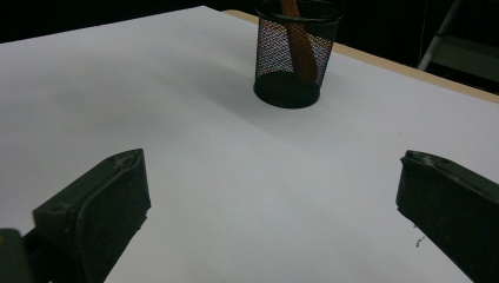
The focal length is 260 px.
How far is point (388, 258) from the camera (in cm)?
16.8
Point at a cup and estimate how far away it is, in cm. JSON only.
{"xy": [298, 22], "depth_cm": 23.0}
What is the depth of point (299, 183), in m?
0.212
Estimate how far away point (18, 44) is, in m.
0.384
